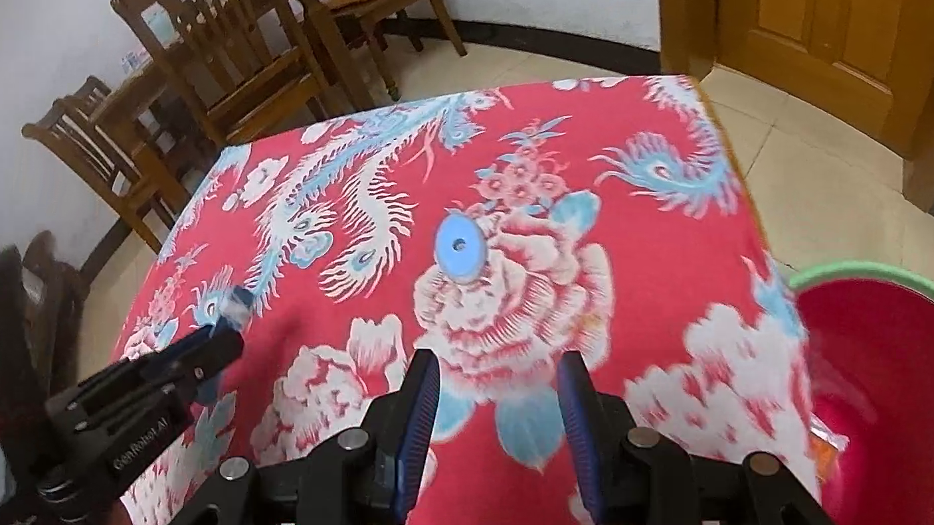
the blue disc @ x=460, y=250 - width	3.2 centimeters
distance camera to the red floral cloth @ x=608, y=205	24.0 centimeters
